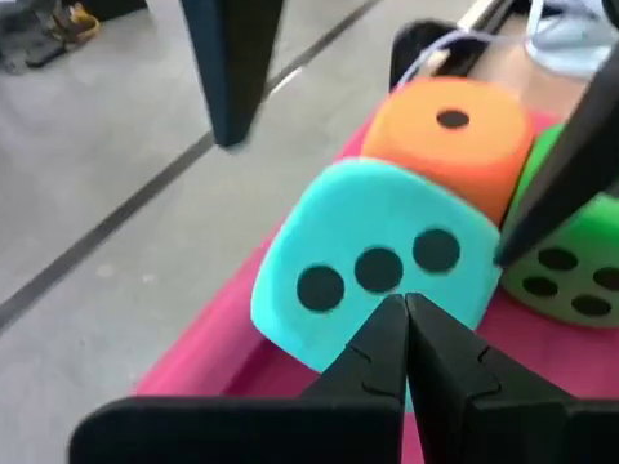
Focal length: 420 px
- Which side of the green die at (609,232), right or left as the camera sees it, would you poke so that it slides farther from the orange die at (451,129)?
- left
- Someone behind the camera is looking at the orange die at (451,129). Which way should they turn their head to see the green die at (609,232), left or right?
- right
